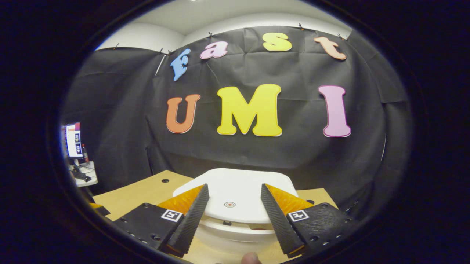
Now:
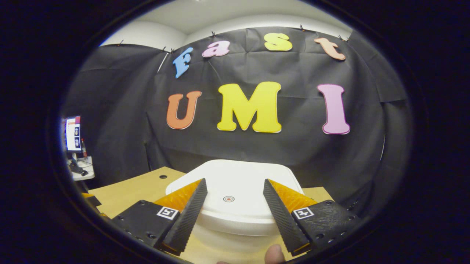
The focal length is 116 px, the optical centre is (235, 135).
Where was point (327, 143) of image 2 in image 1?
[328, 146]
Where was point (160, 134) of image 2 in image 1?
[161, 138]
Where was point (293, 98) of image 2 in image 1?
[293, 101]
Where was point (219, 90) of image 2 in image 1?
[218, 93]
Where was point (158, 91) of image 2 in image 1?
[157, 94]
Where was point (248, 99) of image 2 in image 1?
[247, 102]
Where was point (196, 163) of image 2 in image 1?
[197, 166]
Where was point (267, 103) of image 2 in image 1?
[267, 106]
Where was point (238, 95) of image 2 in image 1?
[238, 98]
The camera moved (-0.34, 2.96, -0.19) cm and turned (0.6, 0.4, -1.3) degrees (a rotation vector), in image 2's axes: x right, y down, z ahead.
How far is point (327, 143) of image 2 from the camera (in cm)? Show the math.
Same point in image 1: (328, 146)
Lens distortion: too large to triangulate
Estimated depth ≈ 44.1 cm
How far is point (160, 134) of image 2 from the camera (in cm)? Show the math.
Same point in image 1: (161, 138)
Lens distortion: too large to triangulate
Estimated depth ≈ 77.6 cm
